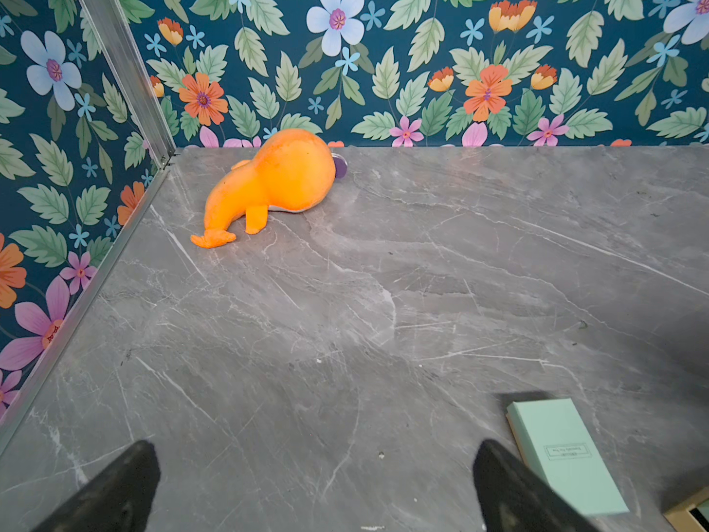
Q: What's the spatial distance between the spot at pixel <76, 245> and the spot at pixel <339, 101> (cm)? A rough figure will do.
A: 46
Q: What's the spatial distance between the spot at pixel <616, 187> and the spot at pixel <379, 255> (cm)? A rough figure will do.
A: 38
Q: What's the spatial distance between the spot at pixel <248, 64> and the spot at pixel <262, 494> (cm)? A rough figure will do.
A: 57
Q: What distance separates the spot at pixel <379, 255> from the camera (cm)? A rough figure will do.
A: 44
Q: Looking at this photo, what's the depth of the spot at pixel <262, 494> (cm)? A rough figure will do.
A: 27
